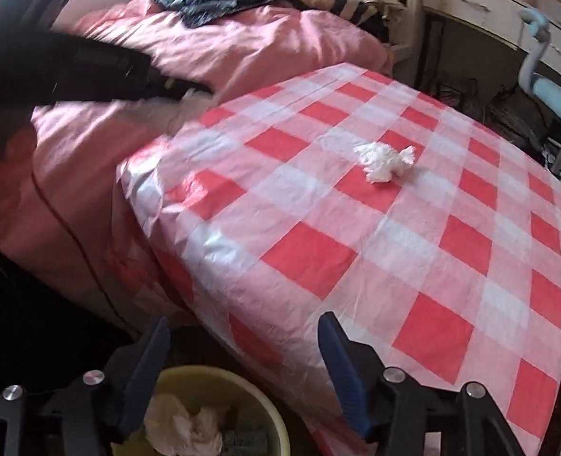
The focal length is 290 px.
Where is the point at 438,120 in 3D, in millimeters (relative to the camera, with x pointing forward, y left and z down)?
(401, -257, -174)

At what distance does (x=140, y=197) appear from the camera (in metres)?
0.26

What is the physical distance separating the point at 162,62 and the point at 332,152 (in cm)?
31.4

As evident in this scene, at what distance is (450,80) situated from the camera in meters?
1.21

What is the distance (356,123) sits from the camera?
36.7 cm

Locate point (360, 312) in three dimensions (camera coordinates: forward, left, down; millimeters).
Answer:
(190, -56, 56)

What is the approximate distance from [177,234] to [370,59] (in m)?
0.64

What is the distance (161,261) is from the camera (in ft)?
0.87

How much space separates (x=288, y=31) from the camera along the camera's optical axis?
54.9 cm

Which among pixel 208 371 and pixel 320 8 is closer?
pixel 208 371

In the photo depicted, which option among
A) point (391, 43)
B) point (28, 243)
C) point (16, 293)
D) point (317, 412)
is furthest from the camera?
point (391, 43)

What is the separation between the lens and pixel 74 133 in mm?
283

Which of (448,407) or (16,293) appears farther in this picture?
(16,293)

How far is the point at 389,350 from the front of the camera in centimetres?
17.1

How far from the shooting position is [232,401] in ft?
1.18

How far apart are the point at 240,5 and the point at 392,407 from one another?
0.84 metres

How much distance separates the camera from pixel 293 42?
1.694ft

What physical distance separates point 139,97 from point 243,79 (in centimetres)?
31.9

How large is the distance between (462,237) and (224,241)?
0.22 meters

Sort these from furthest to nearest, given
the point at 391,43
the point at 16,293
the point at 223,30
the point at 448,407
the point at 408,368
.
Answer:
the point at 391,43
the point at 223,30
the point at 16,293
the point at 408,368
the point at 448,407

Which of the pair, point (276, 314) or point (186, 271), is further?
point (186, 271)

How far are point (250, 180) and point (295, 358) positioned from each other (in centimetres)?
16.7

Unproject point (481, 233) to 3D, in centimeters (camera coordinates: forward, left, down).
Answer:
(24.8, -20.5, 0.2)
